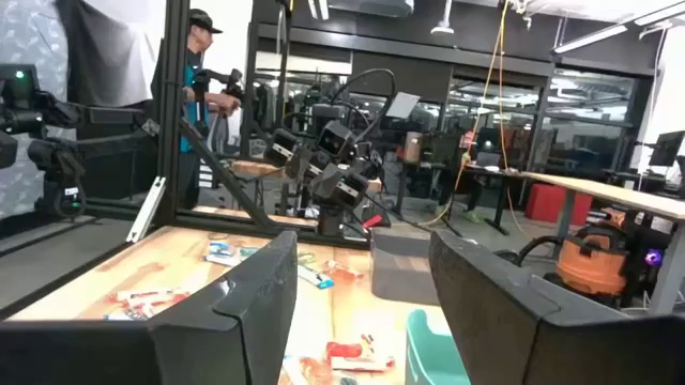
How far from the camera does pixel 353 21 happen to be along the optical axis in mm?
4429

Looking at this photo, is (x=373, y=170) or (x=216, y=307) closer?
(x=216, y=307)

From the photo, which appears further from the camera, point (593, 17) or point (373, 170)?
point (593, 17)

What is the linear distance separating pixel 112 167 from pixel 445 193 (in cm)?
353.6

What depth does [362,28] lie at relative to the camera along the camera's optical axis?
175.01 inches

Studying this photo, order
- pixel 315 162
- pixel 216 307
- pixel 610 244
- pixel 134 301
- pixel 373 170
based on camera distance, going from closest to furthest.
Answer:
pixel 216 307
pixel 134 301
pixel 315 162
pixel 373 170
pixel 610 244

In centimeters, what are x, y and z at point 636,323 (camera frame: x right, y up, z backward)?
(3.7, -1.7, -4.4)

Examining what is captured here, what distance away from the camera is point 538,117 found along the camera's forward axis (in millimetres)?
4717

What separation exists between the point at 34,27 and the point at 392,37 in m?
3.560

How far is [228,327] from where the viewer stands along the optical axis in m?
0.054

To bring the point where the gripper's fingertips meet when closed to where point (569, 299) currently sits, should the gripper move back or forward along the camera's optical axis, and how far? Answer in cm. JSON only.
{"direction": "back", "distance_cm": 4.3}

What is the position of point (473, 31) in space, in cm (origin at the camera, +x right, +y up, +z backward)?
(171.9, 205.4, -452.3)

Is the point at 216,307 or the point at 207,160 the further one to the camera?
the point at 207,160

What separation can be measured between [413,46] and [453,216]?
7.381 feet

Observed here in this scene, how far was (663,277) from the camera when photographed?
2.375 meters

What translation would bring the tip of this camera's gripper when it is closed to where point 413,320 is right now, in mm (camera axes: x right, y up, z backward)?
(66, -120, -259)

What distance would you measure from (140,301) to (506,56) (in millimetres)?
5170

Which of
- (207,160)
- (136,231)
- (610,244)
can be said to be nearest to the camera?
(136,231)

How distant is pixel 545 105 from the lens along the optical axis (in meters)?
4.726

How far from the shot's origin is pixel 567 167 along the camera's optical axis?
4.913m

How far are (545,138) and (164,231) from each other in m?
5.290

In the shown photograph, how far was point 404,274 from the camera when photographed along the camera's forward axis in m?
0.553

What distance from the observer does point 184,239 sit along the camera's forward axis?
0.695 metres

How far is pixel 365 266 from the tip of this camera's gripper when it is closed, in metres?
0.586

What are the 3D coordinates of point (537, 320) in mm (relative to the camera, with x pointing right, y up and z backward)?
(34, -23, -61)

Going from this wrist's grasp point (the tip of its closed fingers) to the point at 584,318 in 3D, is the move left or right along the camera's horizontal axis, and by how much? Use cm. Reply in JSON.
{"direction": "right", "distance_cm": 3.1}

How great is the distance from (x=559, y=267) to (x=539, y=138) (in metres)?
2.641
